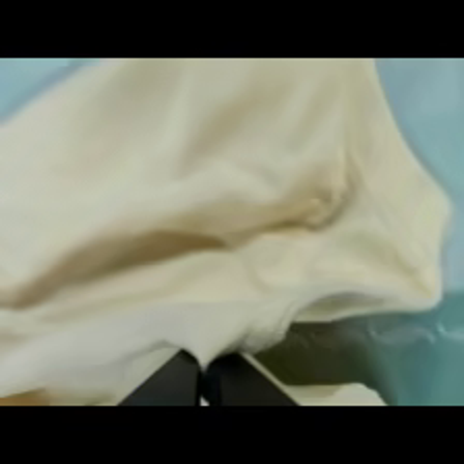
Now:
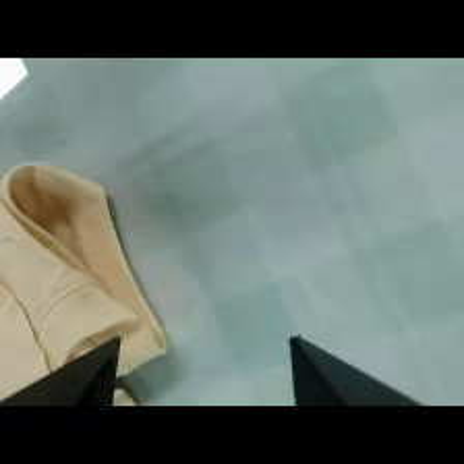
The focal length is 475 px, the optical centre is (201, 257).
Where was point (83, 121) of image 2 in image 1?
out of view
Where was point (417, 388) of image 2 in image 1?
out of view
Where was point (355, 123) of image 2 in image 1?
out of view
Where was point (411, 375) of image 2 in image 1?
out of view
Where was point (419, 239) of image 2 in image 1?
out of view
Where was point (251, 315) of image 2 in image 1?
out of view
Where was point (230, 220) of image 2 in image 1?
out of view
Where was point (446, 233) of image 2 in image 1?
out of view
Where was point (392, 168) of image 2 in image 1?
out of view
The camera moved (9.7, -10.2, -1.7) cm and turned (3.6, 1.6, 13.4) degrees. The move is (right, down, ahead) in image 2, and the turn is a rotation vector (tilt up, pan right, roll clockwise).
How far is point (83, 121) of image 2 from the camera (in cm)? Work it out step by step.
Same point in image 1: out of view, so can't triangulate
Estimated depth ≈ 28.3 cm
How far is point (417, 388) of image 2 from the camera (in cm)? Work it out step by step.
Same point in image 1: out of view, so can't triangulate
Estimated depth ≈ 21.9 cm
